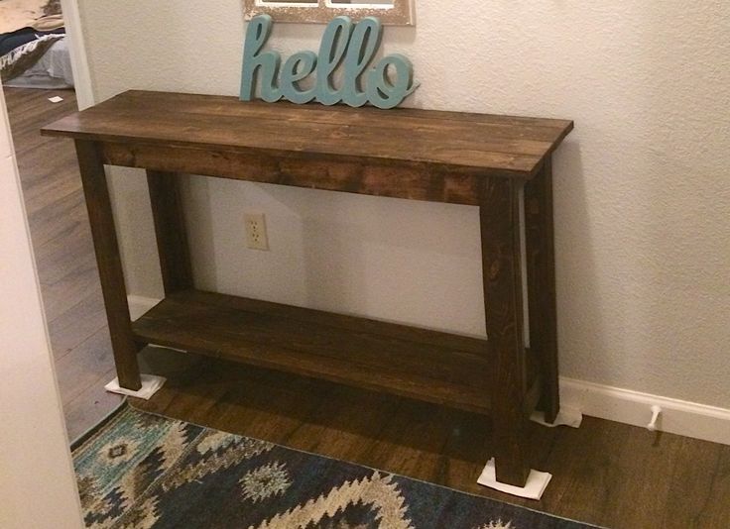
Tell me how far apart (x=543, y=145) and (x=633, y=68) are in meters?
0.27

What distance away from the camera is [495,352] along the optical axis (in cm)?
191

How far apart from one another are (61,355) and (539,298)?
1.44 m

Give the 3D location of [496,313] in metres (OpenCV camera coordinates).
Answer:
(0.27, 0.10, 1.87)

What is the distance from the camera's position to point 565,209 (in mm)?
2068

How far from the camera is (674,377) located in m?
2.12

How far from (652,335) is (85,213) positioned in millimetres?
2415

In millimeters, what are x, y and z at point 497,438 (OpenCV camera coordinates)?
(291, 383, 1982)

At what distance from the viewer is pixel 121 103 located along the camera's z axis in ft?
7.64

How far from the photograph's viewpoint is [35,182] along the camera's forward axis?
4008 millimetres

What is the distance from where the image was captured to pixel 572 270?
2121 millimetres

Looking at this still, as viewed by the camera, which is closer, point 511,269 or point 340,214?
point 511,269

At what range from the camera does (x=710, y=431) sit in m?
2.12

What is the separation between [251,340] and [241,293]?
303 millimetres

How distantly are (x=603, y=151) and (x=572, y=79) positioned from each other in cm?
17

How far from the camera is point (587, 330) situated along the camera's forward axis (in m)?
2.17

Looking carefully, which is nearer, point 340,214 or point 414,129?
point 414,129

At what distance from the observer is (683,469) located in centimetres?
204

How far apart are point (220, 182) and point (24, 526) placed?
1.46m

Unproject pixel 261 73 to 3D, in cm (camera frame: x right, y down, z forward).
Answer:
(-26, -47, 223)
